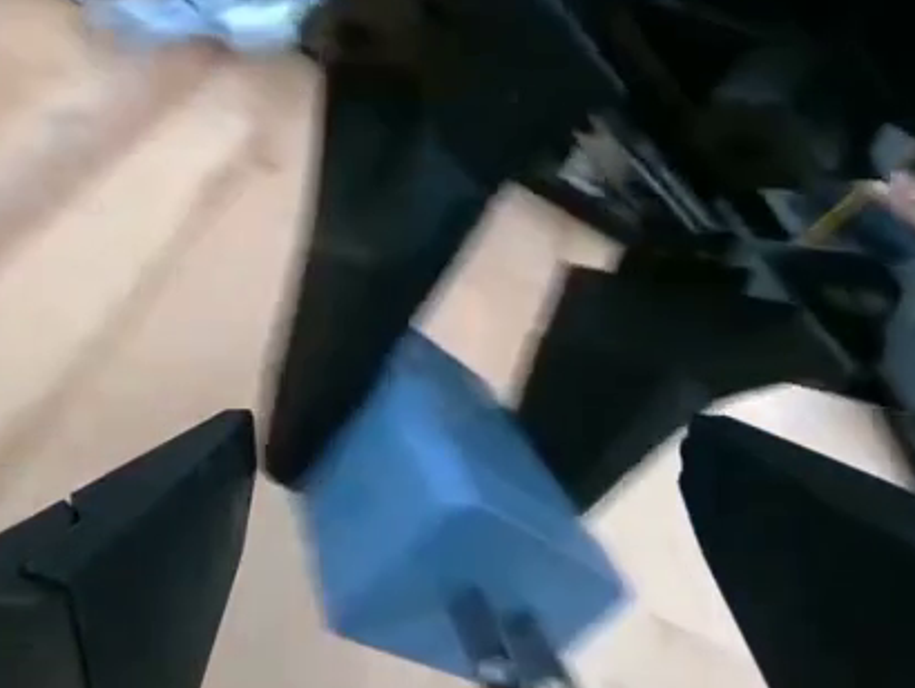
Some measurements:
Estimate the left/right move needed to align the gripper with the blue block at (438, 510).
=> My estimate is 0.5 centimeters to the left.
